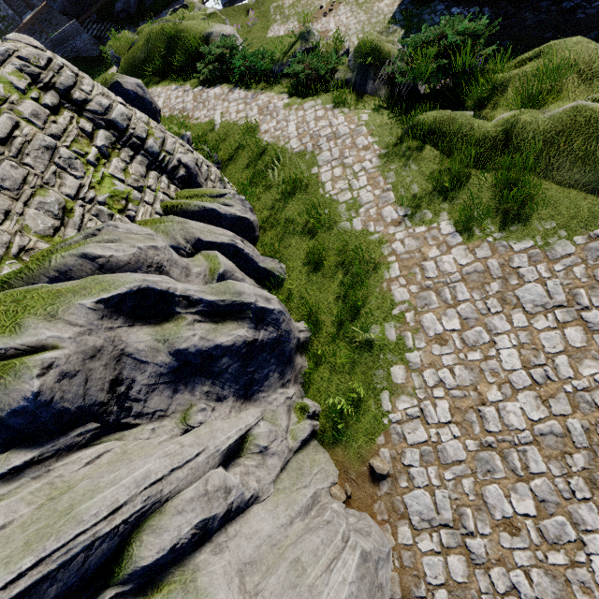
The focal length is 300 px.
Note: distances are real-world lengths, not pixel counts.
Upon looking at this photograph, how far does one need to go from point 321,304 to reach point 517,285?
11.7ft

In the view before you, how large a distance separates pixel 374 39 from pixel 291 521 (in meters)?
12.6

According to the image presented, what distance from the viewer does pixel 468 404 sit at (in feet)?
16.1

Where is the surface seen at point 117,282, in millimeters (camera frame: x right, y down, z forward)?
(-2124, -202, 3494)

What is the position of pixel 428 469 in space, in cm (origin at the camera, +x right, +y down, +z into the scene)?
(206, 272, 479)

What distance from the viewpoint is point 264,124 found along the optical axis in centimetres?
1041

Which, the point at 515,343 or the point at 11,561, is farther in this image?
the point at 515,343

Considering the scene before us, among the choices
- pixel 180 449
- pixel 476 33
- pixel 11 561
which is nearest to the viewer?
pixel 11 561

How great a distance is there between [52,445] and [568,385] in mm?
6744

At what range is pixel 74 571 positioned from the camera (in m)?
2.45

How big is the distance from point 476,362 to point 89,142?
827 cm

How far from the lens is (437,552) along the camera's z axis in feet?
14.7

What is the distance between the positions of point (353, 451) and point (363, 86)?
35.0 ft

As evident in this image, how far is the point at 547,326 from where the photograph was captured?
492cm

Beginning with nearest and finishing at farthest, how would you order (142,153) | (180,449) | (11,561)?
(11,561) < (180,449) < (142,153)

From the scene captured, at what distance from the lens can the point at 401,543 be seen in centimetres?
460

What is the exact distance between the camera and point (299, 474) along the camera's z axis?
184 inches

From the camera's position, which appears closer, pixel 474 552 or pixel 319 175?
pixel 474 552

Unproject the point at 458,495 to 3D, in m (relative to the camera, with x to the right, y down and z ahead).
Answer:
(2.43, 3.00, 4.59)

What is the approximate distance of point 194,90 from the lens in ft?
43.1

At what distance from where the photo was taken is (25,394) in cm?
267

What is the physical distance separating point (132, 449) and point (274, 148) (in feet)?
29.5
